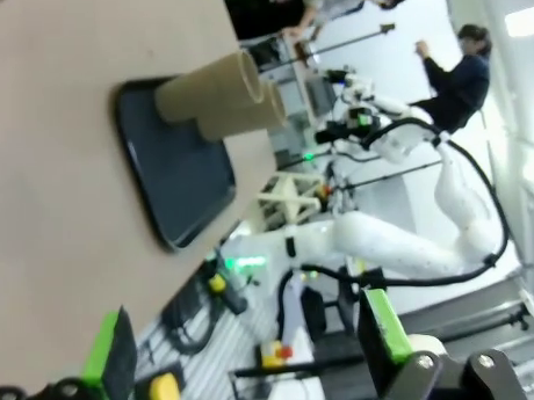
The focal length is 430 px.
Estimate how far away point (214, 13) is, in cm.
110.3
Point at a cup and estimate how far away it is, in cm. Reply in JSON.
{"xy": [228, 84], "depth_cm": 61.8}
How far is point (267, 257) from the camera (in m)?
1.102
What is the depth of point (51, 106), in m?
0.458
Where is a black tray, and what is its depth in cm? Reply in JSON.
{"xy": [183, 175], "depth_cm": 70.2}
